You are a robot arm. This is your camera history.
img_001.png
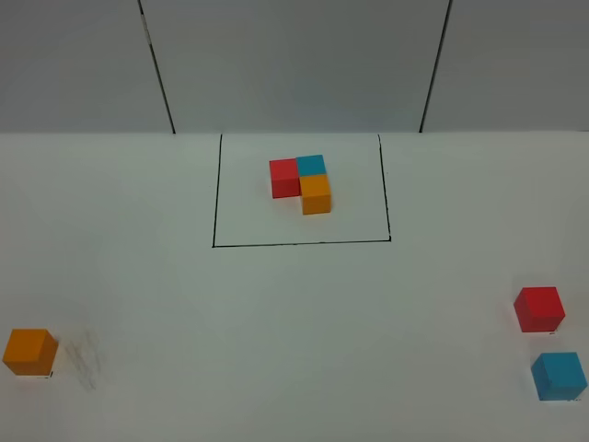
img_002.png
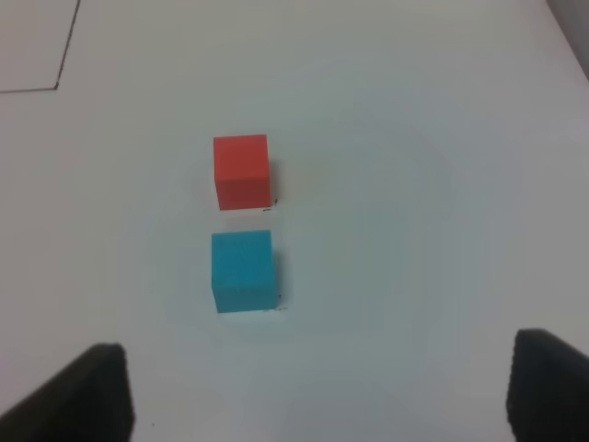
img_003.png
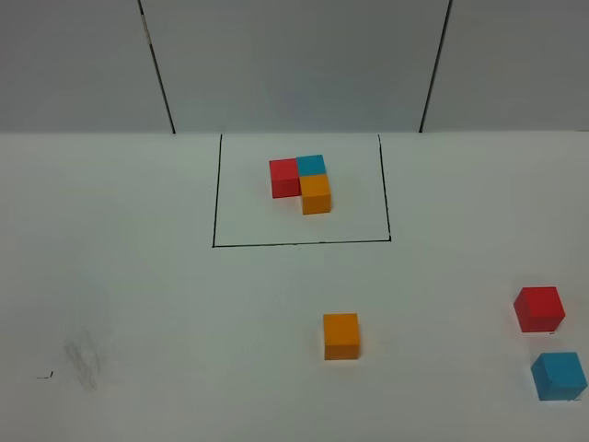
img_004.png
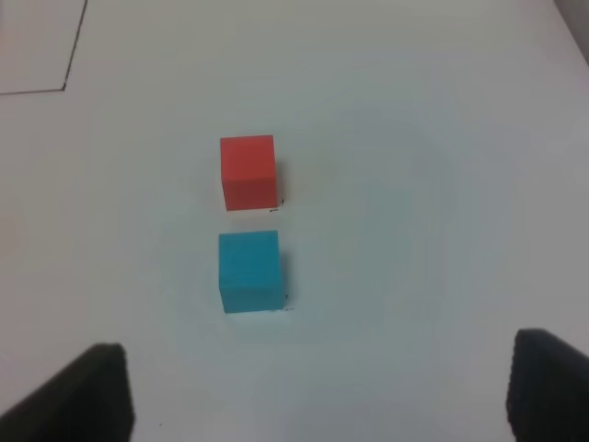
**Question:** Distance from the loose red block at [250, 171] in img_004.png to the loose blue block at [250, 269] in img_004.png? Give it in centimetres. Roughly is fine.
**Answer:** Best guess: 8 centimeters.

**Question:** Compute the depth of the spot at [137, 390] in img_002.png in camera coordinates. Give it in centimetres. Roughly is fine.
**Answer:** Maybe 35 centimeters.

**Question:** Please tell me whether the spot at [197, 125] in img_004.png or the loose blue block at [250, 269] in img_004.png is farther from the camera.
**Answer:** The spot at [197, 125] in img_004.png, it's more distant.

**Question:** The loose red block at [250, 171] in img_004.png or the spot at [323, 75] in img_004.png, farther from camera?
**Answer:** The spot at [323, 75] in img_004.png, it's more distant.

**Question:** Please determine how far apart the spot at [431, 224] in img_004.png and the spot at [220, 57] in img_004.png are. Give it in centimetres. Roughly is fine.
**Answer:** Around 26 centimeters.

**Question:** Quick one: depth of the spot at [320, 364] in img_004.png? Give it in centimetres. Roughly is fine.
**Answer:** Looks like 36 centimeters.

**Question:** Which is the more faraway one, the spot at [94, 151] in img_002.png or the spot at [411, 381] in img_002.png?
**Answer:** Probably the spot at [94, 151] in img_002.png.

